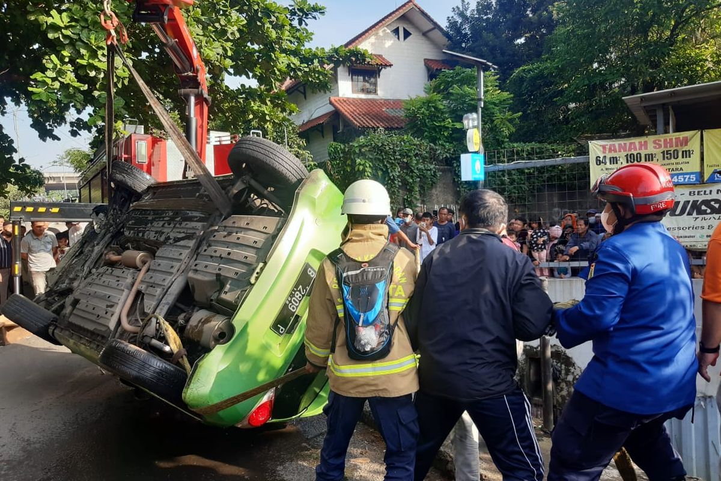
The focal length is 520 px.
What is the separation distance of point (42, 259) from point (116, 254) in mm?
5449

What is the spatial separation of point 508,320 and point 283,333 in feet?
4.39

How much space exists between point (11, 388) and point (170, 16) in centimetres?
429

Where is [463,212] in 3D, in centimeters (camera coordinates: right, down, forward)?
(50, -14, 254)

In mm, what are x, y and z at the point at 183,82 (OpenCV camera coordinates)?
(-2414, -2160, 7109)

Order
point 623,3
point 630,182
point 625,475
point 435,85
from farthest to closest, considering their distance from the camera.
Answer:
point 435,85, point 623,3, point 625,475, point 630,182

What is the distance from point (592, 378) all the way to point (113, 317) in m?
3.03

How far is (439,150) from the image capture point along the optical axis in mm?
15047

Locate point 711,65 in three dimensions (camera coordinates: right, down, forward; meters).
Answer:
(9.71, -4.84, 14.44)

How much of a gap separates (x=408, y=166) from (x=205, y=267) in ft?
37.8

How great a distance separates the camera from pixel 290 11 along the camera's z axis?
11.2 m

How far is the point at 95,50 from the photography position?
21.1 ft

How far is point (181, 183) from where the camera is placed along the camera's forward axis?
14.7ft

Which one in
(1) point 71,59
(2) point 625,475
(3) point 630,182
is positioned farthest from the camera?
(1) point 71,59

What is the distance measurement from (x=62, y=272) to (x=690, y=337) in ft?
16.6

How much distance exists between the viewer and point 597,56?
51.6ft

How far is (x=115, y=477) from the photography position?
128 inches

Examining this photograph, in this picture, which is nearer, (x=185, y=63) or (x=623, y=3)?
(x=185, y=63)

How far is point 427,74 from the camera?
2339cm

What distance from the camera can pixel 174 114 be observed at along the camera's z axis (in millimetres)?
16094

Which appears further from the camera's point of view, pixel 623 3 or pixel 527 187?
pixel 623 3

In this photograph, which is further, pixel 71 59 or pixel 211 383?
pixel 71 59

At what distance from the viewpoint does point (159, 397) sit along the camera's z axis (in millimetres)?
2963
